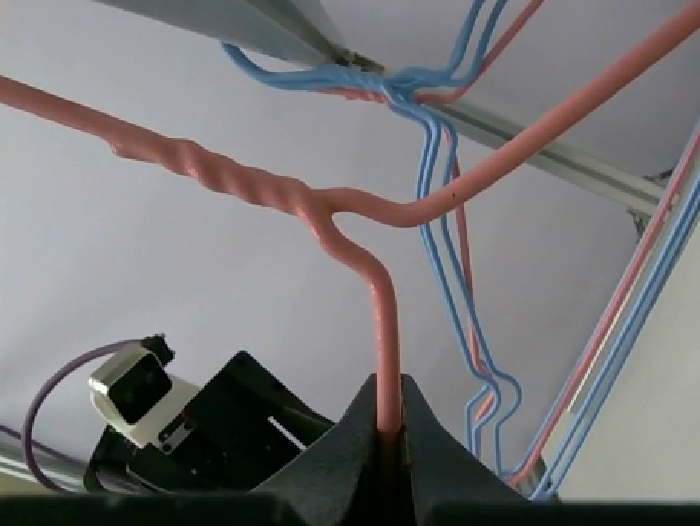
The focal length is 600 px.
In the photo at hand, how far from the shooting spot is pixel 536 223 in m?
0.858

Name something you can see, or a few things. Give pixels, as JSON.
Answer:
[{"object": "pink wire", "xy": [388, 332]}]

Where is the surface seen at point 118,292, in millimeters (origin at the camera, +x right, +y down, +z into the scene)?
(-341, 44, 915)

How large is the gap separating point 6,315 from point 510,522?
1042mm

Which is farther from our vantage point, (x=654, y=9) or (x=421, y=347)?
(x=421, y=347)

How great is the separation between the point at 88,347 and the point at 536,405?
0.712 m

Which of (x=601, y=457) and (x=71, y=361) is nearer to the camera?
(x=601, y=457)

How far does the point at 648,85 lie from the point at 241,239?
60.4 cm

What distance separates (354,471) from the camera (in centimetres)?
8.0

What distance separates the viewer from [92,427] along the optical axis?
0.990m

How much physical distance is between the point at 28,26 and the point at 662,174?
840 mm

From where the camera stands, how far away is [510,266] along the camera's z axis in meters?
0.878

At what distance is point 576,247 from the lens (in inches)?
34.07

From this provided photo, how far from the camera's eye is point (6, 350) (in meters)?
0.949

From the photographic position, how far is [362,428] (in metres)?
0.101

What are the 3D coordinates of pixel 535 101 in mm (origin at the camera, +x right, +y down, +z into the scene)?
(252, -218, 809)

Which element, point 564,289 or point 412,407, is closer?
point 412,407

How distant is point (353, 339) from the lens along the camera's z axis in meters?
0.922
